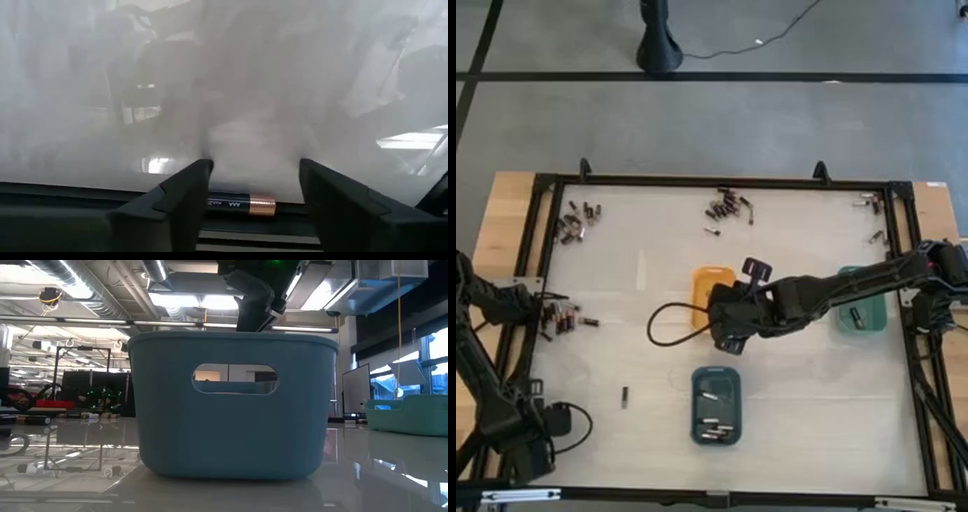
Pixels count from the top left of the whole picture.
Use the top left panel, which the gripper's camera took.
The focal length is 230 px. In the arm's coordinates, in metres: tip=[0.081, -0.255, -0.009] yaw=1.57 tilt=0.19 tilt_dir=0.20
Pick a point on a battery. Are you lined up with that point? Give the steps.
Battery: at (241, 204)
Going straight down, the gripper lands at: (246, 164)
Gap right in the image ~ -0.002 m
Gap up in the image ~ -0.019 m
Image right, in the arm's axes = (cos(yaw), sin(yaw)) = (cos(1.57), sin(1.57)) = (0.001, 1.000)
Image up, in the arm's axes = (-sin(yaw), cos(yaw)) = (-1.000, 0.001)
Move = gap right * image right + gap up * image up = -0.002 * (0.001, 1.000) + (-0.019) * (-1.000, 0.001) = (0.019, -0.002) m
New position = tip + move = (0.081, -0.255) + (0.019, -0.002) = (0.100, -0.257) m
Distance to move = sqrt(0.019**2 + (-0.002)**2) = 0.019 m
Lined up (within 0.02 m)? 0.019 < 0.02, so yes
